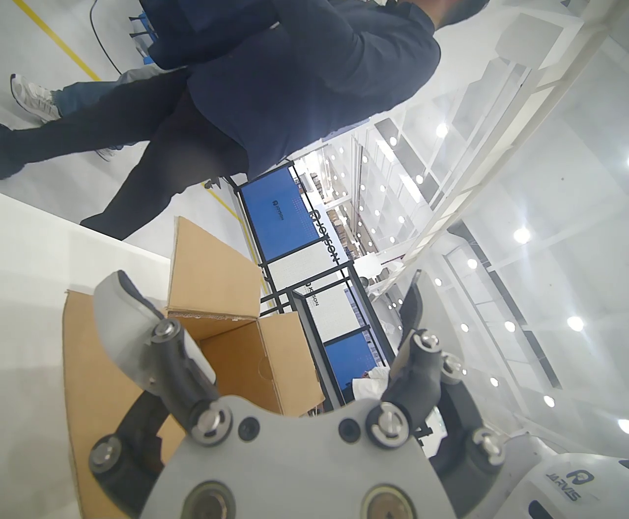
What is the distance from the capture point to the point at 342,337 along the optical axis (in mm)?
3040

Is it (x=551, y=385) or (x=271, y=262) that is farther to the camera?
(x=551, y=385)

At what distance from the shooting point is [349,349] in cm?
299.6

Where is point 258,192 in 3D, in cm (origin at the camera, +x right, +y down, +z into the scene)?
(-67.8, -112.2, 371.2)

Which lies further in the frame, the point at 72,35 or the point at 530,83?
the point at 530,83

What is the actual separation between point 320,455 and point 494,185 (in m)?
6.21

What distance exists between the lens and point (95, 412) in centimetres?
27.7

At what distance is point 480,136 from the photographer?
410.1 centimetres

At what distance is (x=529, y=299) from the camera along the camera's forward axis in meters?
4.50

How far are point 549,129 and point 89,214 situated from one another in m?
6.06

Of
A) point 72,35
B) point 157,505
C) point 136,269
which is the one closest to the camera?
point 157,505

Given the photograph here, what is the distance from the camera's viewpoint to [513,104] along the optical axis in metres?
3.52

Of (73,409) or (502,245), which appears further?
(502,245)

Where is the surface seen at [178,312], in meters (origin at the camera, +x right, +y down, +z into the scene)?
(-0.150, 0.060, 0.285)

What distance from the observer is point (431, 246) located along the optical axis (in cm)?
660.3

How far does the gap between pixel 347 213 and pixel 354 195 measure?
0.51 meters

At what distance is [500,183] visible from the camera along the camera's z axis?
14.598 feet

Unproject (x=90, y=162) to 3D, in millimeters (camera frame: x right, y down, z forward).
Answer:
(-1148, -549, 1214)

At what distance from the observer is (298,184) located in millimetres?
3642

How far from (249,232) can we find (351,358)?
229.5cm

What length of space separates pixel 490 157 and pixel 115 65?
18.047 feet

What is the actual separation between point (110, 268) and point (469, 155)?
564.8 cm

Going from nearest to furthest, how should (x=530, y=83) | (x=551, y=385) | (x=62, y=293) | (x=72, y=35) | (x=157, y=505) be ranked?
(x=157, y=505) < (x=62, y=293) < (x=72, y=35) < (x=530, y=83) < (x=551, y=385)
